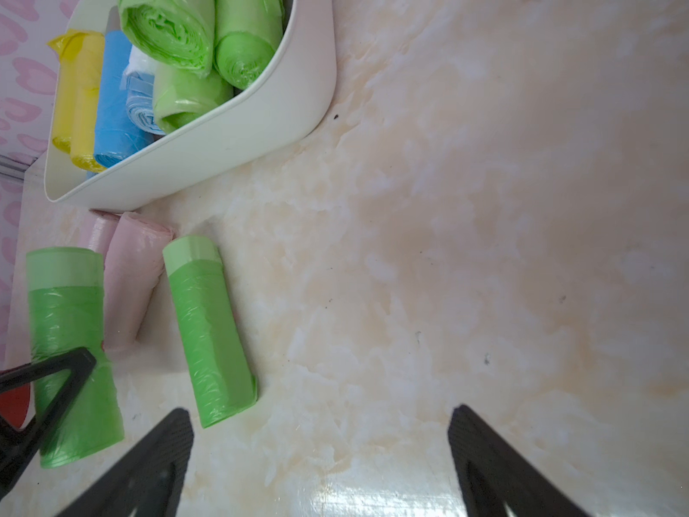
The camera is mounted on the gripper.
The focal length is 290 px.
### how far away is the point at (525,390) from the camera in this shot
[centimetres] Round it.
Looks like 17 centimetres.

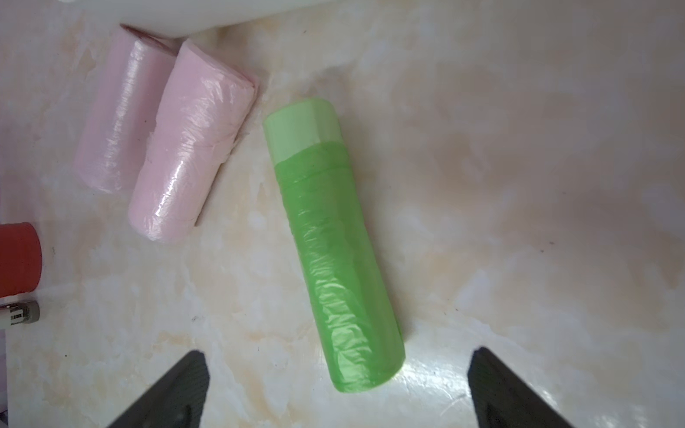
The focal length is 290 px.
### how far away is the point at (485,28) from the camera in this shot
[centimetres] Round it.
Looks like 15 centimetres.

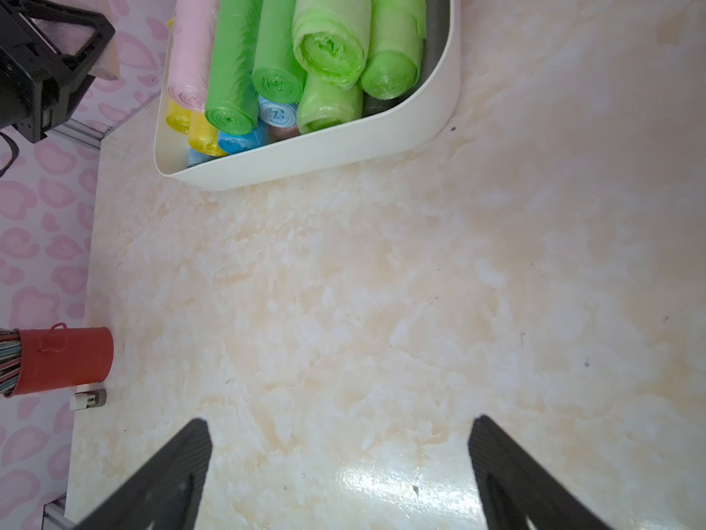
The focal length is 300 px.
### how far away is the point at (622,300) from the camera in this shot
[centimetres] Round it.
Looks like 21 centimetres.

